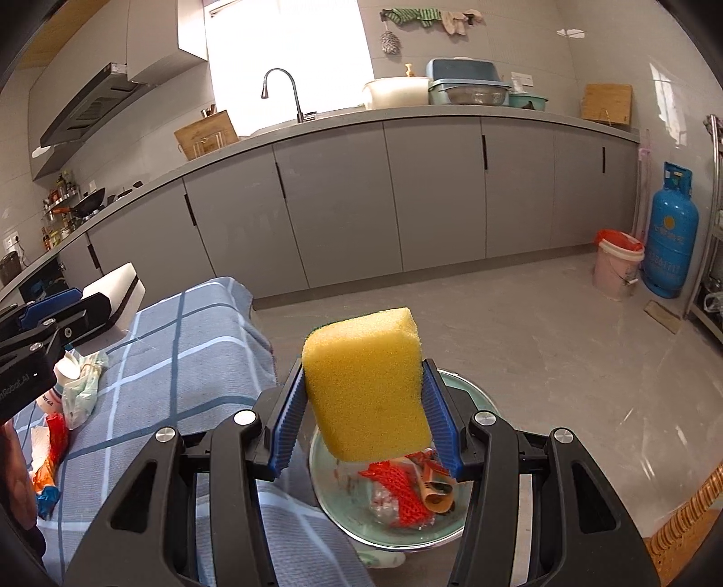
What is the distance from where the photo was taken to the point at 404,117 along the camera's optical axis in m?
0.893

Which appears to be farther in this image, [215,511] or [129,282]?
[129,282]

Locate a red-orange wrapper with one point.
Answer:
(52, 449)

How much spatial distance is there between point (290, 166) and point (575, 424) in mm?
1294

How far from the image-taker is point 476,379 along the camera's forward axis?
78.2 cm

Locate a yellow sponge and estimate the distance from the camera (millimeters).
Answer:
[366, 381], 110 millimeters

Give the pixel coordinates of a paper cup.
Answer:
(61, 377)

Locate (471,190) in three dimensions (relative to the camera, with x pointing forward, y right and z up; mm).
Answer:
(1054, 464, 450)

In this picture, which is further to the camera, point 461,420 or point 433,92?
point 433,92

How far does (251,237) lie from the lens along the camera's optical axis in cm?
110.9

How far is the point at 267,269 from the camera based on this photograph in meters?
1.192

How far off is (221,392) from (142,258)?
4.405ft

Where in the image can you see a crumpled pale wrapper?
(84,388)

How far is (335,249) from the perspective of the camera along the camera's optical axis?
3.832 ft

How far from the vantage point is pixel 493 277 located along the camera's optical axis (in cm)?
122.5

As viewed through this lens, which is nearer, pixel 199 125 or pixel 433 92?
pixel 433 92

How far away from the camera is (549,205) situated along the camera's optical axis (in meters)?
1.089

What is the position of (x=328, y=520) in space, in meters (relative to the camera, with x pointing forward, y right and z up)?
(0.192, -0.030, -0.204)

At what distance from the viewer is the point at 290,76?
3.525ft

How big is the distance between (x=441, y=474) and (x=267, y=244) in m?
1.079

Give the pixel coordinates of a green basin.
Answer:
[454, 528]

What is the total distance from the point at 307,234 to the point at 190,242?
1.833 ft
